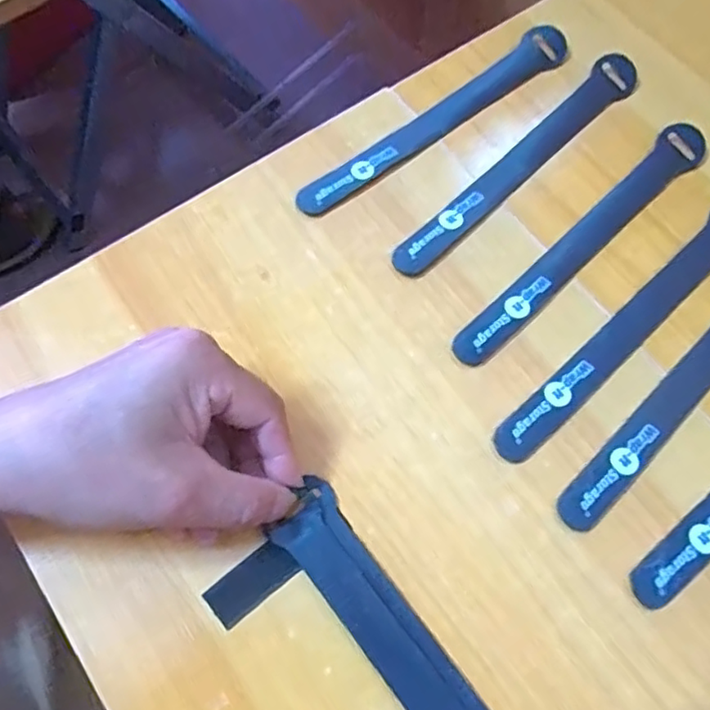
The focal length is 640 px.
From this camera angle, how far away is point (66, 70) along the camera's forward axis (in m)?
0.963

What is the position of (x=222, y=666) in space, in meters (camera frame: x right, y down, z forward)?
(-0.057, 0.133, 0.275)

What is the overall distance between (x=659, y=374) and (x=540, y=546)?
0.109m

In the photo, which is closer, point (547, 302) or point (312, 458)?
point (312, 458)

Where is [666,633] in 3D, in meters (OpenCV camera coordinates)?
(0.137, 0.122, 0.282)

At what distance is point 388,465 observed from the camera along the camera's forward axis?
1.006ft

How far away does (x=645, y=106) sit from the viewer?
388mm

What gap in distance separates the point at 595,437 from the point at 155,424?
20.6 cm

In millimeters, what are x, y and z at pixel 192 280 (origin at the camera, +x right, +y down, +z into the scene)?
(-86, -40, 341)

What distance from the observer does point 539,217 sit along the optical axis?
360mm

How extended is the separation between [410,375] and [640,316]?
12.7cm

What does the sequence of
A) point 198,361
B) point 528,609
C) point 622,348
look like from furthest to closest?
point 622,348 > point 528,609 > point 198,361

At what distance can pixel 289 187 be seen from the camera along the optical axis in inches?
14.11

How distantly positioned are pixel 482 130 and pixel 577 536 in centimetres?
23.8

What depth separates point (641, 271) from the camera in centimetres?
34.8

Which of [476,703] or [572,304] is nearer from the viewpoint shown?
[476,703]

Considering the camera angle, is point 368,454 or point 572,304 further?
point 572,304

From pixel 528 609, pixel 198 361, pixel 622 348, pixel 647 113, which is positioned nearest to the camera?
pixel 198 361

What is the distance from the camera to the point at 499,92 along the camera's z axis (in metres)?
0.395

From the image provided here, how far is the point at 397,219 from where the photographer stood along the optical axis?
35.6 cm

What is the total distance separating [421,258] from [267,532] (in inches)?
6.39

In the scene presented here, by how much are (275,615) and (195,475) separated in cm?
8.0

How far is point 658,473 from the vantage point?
307mm
